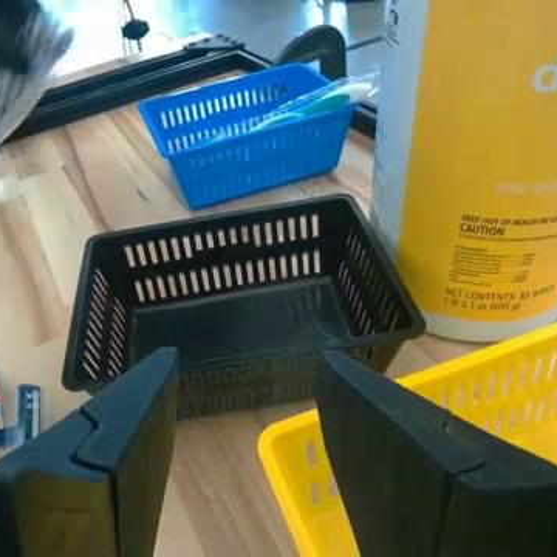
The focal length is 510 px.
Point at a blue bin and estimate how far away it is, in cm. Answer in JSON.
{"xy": [246, 163], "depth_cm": 37.8}
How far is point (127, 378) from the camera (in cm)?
8.7
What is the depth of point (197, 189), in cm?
38.4
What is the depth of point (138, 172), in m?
0.459
